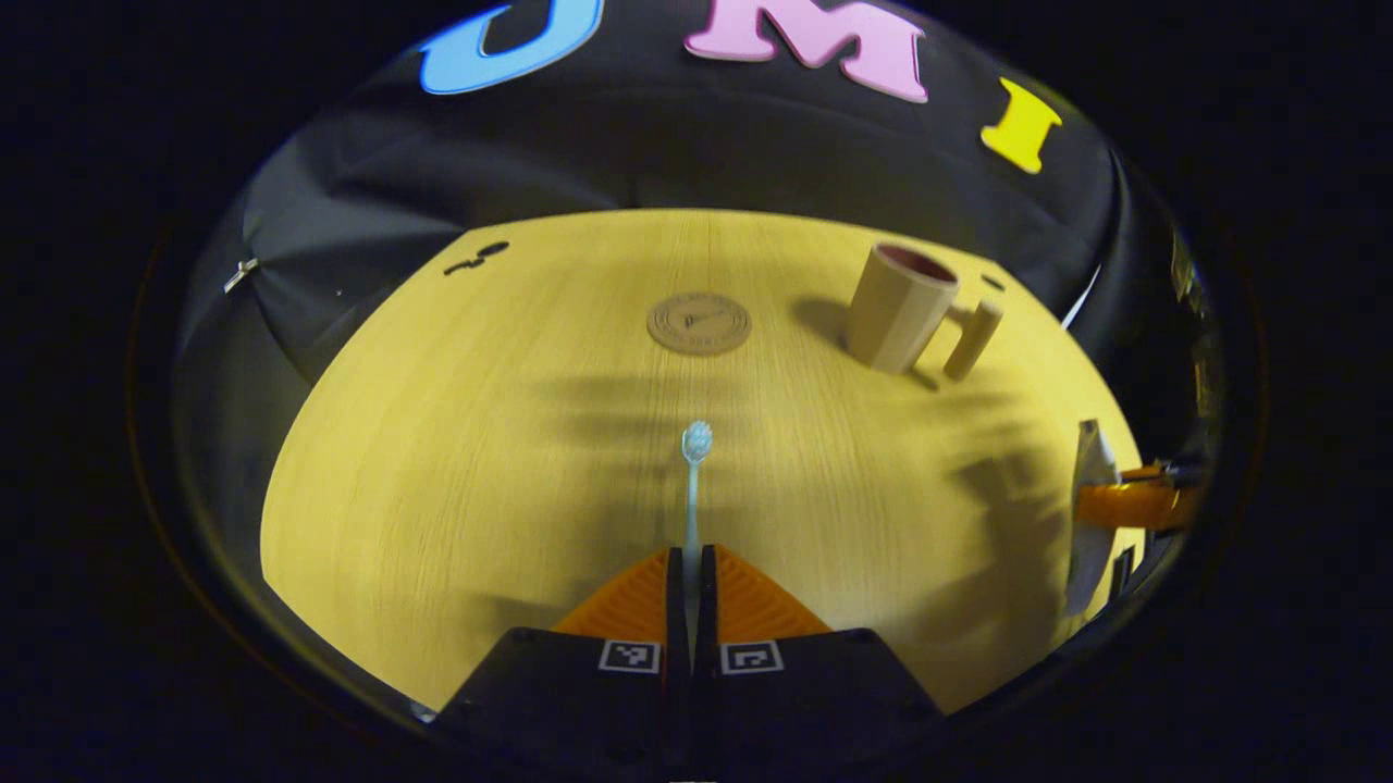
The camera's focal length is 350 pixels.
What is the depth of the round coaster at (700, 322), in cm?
31.0
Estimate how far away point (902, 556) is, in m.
0.162
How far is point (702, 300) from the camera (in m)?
0.325
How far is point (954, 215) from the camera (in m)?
0.422
